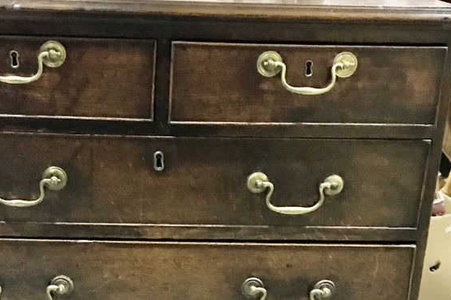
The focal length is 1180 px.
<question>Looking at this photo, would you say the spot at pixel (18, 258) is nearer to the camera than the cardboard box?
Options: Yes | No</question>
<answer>Yes</answer>
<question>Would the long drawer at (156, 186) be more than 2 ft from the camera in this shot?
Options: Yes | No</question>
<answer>Yes</answer>
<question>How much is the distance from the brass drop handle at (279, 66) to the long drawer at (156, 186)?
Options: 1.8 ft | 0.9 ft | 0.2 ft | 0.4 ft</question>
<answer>0.9 ft</answer>
